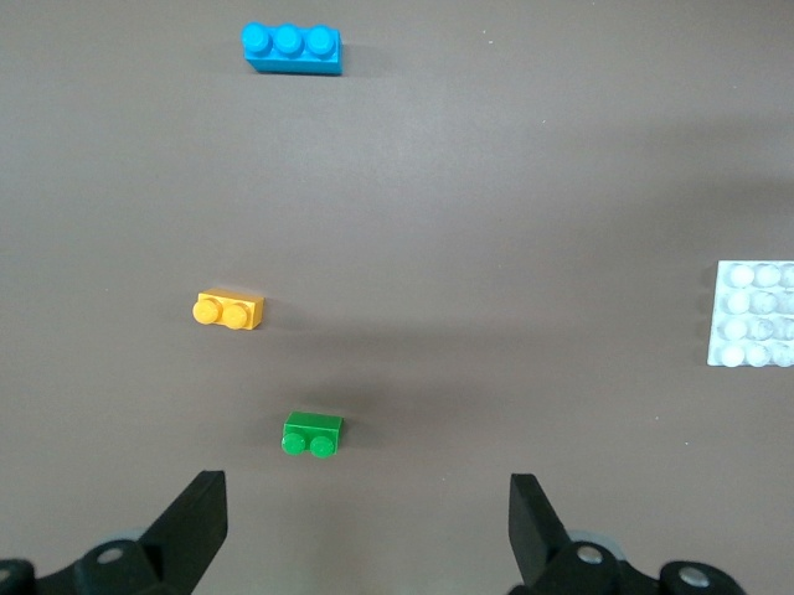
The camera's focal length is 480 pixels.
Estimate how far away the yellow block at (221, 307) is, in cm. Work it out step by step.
Physical size ~ 7.0 cm
Edge pixels: (196, 303), (262, 315)
Size in the image = sqrt((262 - 196)**2 + (315 - 303)**2) = 67 px
Depth = focal length * physical size / size in the image = 480 * 7.0 / 67 = 50.1 cm
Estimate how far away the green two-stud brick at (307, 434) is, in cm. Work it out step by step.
Physical size ~ 6.4 cm
Edge pixels: (283, 431), (339, 438)
Size in the image = sqrt((339 - 283)**2 + (438 - 431)**2) = 56 px
Depth = focal length * physical size / size in the image = 480 * 6.4 / 56 = 54.9 cm
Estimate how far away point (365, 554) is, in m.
0.618
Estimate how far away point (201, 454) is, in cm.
59.0
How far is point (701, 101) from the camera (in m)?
0.530
